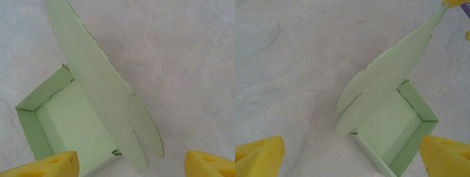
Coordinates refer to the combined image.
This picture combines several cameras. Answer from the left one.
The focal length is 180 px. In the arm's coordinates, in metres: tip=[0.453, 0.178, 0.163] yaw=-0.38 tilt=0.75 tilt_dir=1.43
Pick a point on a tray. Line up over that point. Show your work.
Tray: pixel (73, 120)
Spot straight below the gripper: (154, 149)
Gap right in the picture ≈ -0.127 m
Gap up in the picture ≈ 0.043 m
Picture right, in the arm's axes = (cos(yaw), sin(yaw)) = (cos(-0.38), sin(-0.38)) = (0.929, -0.371)
Picture up, in the arm's axes = (-sin(yaw), cos(yaw)) = (0.371, 0.929)
Move = gap right × picture right + gap up × picture up = -0.127 × (0.929, -0.371) + 0.043 × (0.371, 0.929) = (-0.102, 0.087) m
Goal = tip + move = (0.453, 0.178) + (-0.102, 0.087) = (0.351, 0.265) m
Length of the move = √((-0.102)² + 0.087²) = 0.134 m
Already lined up (within 0.02 m)? 0.134 ≥ 0.02, so no
